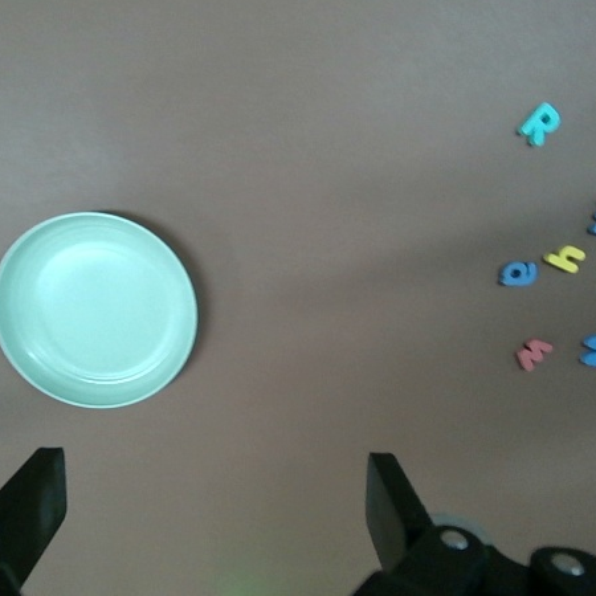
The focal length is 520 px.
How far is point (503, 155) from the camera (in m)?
0.501
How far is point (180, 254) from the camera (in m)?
0.514
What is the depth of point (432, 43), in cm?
47.6
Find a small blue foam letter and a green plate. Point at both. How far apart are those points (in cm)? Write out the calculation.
Small blue foam letter: at (543, 119), depth ≈ 49.5 cm
Green plate: at (96, 305), depth ≈ 52.0 cm
Gap across the image ≈ 47.7 cm
Depth gap = 52.0 − 49.5 = 2.5 cm
Total distance = √(gap across the image² + depth gap²) = √(47.7² + 2.5²) = 47.8 cm
